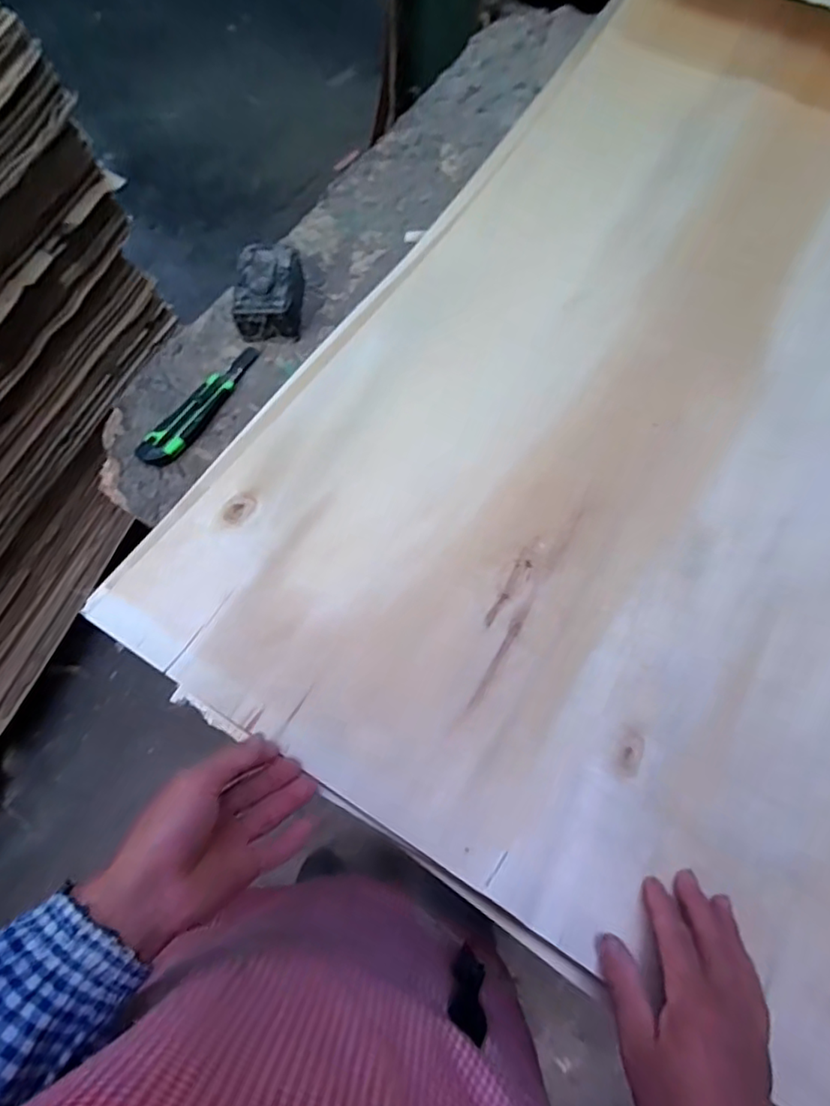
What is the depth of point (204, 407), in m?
0.705
